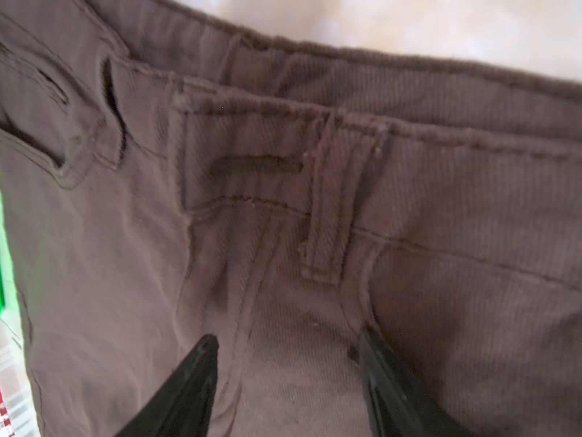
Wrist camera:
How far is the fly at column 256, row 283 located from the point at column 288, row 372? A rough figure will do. Close to 39mm.
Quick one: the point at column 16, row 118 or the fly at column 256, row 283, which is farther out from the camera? The point at column 16, row 118 is further away.
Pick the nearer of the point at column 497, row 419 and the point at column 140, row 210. The point at column 497, row 419 is closer to the camera.
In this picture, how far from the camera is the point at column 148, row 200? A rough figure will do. About 119mm from the camera.
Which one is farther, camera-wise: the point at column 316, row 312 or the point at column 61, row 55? The point at column 61, row 55 is the farther one.
